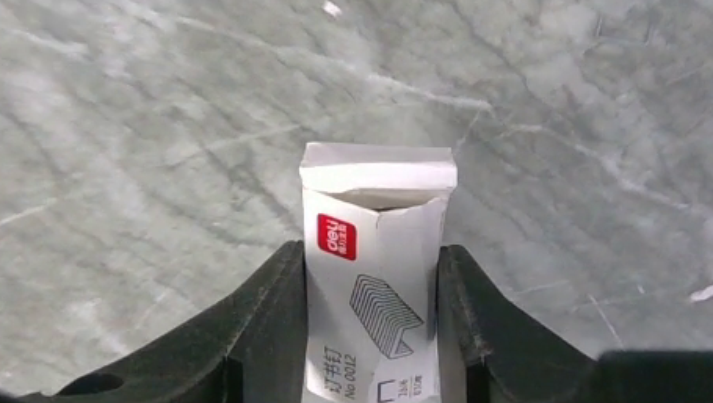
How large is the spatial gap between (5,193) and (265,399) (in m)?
0.132

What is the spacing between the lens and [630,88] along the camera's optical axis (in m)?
0.166

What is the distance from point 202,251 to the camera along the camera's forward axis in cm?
20.1

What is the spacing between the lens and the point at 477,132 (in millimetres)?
176

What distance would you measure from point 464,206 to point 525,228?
1.8cm

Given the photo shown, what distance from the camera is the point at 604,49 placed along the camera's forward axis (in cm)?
16.3

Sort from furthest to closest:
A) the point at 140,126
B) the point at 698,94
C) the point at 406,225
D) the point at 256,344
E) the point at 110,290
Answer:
the point at 110,290, the point at 140,126, the point at 698,94, the point at 406,225, the point at 256,344

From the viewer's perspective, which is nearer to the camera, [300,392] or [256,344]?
[256,344]

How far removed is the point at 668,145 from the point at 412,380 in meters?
0.090

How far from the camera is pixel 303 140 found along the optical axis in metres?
0.183

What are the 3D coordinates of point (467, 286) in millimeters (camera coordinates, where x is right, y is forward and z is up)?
(19, 114, -14)

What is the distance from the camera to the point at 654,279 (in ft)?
0.613

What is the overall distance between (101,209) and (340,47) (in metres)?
0.085

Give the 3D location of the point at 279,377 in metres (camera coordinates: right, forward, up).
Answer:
(-0.013, 0.119, -0.030)

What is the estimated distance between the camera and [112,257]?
206 millimetres

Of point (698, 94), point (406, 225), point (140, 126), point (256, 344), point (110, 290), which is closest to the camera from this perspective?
point (256, 344)

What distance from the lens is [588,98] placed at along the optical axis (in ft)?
0.554

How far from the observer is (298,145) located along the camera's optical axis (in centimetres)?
18.4

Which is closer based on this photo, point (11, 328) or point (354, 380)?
point (354, 380)

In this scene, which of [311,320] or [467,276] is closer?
[467,276]

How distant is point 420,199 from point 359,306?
0.083ft

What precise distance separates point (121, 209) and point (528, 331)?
0.458 feet

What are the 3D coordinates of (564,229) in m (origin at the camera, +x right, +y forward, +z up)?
(0.058, 0.184, -0.008)
